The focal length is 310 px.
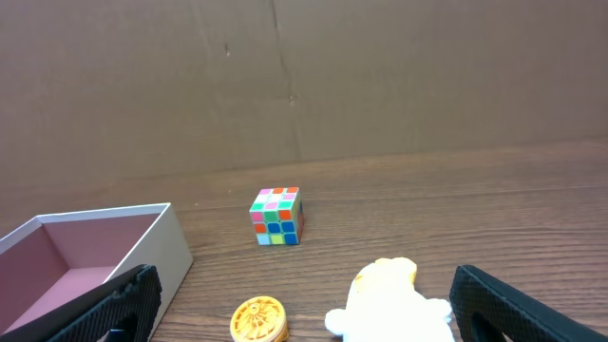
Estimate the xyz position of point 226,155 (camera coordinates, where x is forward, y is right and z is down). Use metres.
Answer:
(0.649, -0.157, -0.030)

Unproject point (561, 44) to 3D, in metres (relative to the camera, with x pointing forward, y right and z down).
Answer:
(0.482, 0.411, -0.198)

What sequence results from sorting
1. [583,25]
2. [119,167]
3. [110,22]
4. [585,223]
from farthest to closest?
[119,167]
[110,22]
[583,25]
[585,223]

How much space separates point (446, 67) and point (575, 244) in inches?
12.63

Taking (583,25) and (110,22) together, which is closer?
(583,25)

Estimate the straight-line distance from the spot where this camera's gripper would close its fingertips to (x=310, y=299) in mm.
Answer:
248

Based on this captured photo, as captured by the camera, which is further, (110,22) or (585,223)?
(110,22)

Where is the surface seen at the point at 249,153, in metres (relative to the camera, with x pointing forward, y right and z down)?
(0.641, -0.108, -0.034)

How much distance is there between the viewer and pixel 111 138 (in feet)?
2.195

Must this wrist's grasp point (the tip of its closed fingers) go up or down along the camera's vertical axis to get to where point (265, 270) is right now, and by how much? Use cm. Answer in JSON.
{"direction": "down", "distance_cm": 8.6}

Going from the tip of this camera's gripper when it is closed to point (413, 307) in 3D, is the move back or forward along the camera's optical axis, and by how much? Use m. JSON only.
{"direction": "forward", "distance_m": 0.126}

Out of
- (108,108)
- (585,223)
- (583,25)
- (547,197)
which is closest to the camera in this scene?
(585,223)

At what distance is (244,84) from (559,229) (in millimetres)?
517

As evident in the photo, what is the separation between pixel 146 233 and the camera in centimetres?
31.7

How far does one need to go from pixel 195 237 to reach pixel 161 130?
0.294 m

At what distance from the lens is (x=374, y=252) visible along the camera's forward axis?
14.61 inches

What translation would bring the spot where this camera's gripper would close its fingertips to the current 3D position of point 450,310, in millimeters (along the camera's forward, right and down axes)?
(148, 119, 77)

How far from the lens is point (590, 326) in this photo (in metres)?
0.252

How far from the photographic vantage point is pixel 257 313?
11.27 inches

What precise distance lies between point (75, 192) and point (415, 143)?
747 millimetres

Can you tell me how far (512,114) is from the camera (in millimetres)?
540

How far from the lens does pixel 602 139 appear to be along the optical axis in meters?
0.533

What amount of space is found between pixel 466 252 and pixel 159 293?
1.130ft

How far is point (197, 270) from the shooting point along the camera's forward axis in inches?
15.37

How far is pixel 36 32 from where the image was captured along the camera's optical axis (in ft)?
1.917

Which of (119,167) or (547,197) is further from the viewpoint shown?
(119,167)

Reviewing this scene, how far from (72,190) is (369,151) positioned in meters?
0.678
